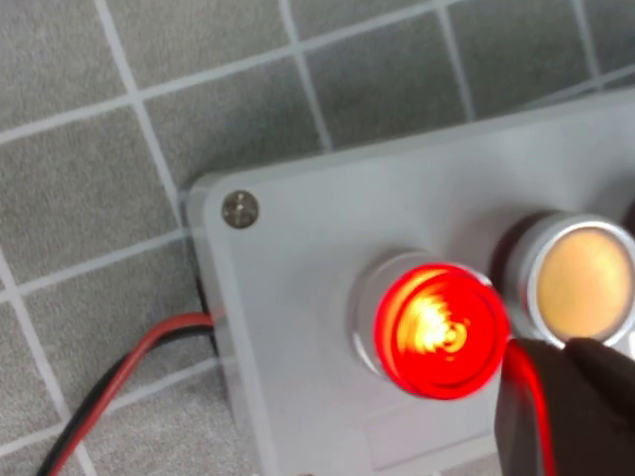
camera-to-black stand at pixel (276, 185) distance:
Not found.
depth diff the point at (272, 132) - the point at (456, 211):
6 cm.
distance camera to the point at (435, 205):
13 cm.
